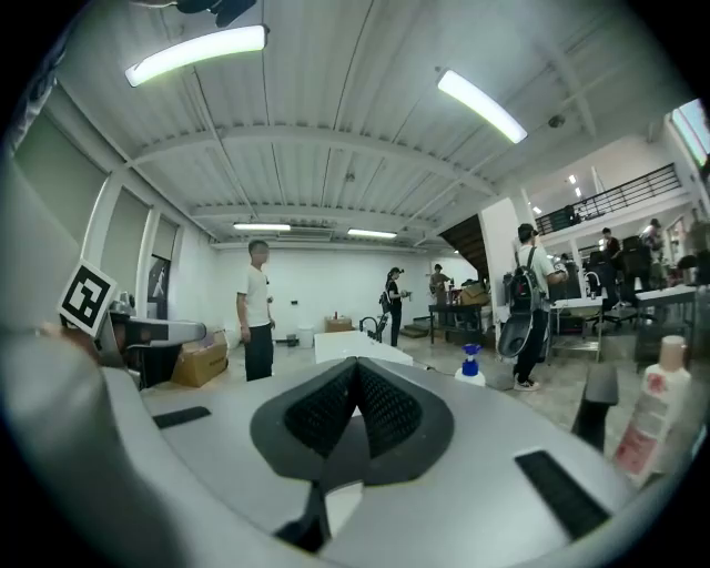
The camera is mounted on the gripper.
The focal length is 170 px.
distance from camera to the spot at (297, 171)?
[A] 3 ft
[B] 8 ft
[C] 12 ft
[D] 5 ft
[D] 5 ft
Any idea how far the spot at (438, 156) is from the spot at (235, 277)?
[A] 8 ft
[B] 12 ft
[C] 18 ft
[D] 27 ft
[B] 12 ft
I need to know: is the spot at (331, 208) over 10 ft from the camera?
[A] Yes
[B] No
[B] No
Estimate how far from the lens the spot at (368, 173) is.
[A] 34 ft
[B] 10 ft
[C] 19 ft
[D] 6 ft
[D] 6 ft
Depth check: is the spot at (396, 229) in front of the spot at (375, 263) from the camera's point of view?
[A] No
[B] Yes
[B] Yes
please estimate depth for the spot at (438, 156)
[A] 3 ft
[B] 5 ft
[B] 5 ft
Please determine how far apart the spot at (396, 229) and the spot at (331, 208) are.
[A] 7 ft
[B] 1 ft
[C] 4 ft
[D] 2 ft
[C] 4 ft
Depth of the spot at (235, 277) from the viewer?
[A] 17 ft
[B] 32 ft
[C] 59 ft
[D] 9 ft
[D] 9 ft
